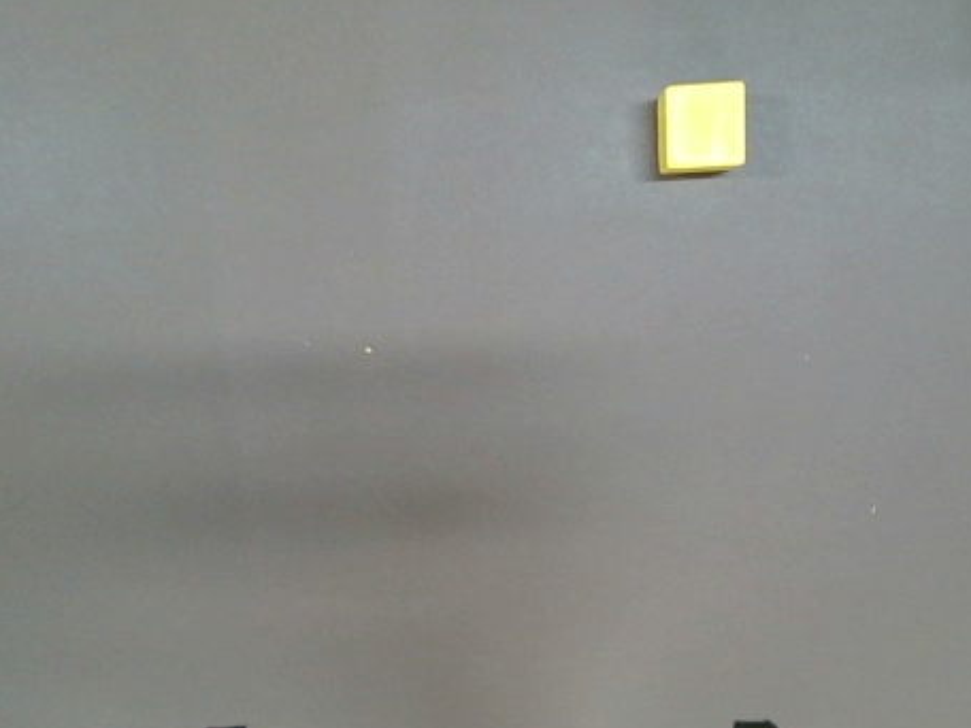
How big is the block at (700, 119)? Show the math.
True span ~ 5.4 cm
Opposite edges: (699, 83), (703, 174)
Span in pixels = sqrt((703 - 699)**2 + (174 - 83)**2) = 91 px
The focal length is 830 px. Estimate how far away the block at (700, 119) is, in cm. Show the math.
Depth = focal length * true span / span in pixels = 830 * 5.4 / 91 = 49.3 cm
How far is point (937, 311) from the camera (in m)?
0.57
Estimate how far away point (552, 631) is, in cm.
64.5
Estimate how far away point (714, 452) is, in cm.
60.4
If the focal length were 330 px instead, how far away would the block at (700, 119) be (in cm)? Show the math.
Depth = focal length * true span / span in pixels = 330 * 5.4 / 91 = 19.6 cm
